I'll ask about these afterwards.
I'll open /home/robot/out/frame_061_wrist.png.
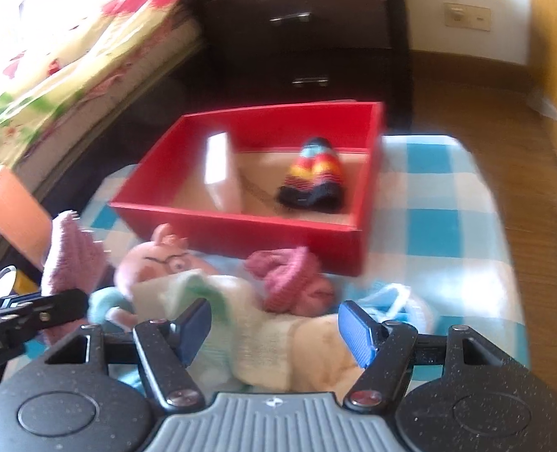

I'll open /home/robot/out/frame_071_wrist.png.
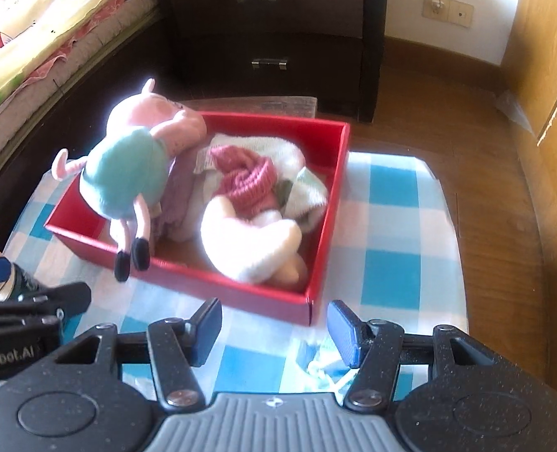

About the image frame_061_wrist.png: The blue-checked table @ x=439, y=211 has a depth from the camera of 28 centimetres.
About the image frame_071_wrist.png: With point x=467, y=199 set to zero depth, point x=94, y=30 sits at -17 centimetres.
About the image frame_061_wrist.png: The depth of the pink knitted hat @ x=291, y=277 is 23 centimetres.
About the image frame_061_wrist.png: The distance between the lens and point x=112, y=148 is 56 centimetres.
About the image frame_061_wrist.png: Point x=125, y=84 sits 56 centimetres from the camera.
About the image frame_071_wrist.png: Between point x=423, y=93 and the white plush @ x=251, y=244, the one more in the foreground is the white plush @ x=251, y=244.
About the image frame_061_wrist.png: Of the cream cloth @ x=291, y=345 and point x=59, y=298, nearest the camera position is point x=59, y=298.
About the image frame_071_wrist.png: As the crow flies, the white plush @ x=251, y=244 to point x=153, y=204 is 9 centimetres.
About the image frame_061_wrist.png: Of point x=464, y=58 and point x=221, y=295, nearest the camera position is point x=221, y=295.
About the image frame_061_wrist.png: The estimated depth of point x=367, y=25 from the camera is 58 centimetres.
